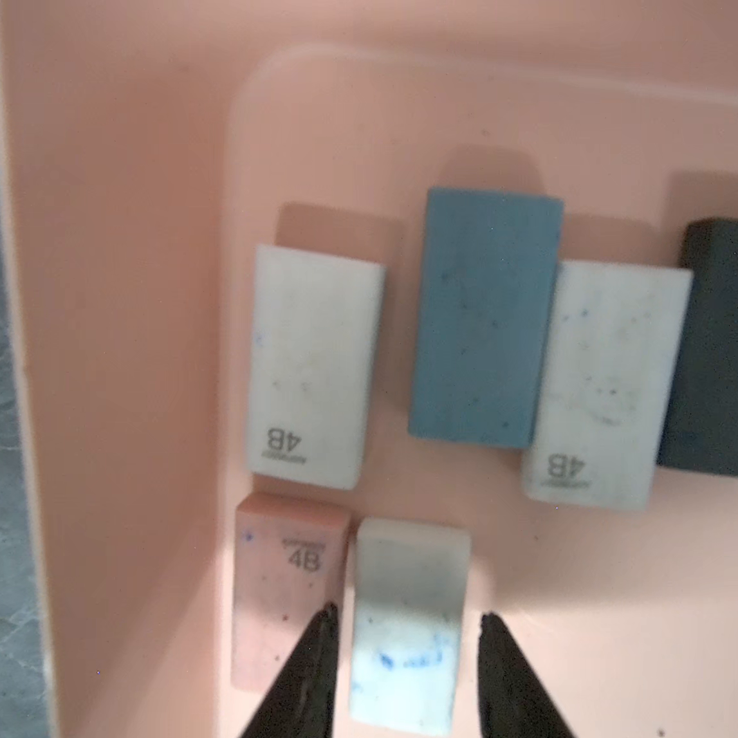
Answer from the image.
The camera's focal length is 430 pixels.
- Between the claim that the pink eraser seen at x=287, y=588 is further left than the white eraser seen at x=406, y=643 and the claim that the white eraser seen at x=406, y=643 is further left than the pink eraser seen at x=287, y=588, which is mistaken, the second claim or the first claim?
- the second claim
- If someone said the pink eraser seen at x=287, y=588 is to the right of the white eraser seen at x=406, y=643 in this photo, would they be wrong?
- yes
